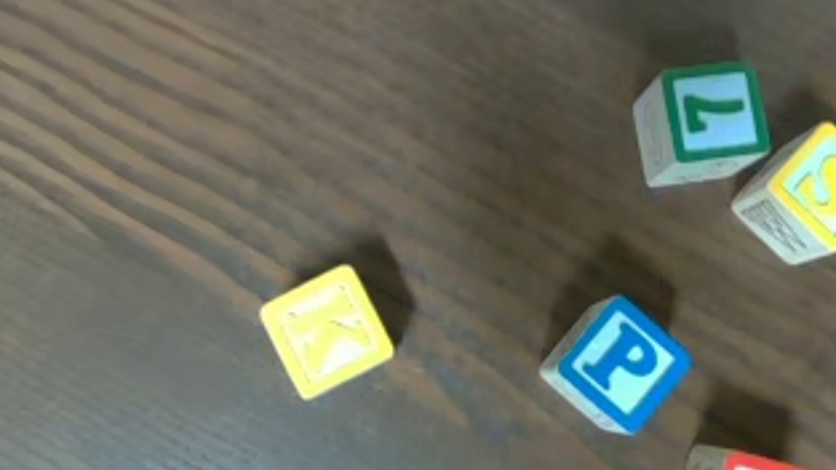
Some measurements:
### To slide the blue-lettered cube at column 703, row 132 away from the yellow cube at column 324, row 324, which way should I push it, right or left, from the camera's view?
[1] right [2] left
[1]

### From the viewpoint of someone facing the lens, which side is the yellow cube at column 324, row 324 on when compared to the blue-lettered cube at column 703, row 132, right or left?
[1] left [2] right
[2]

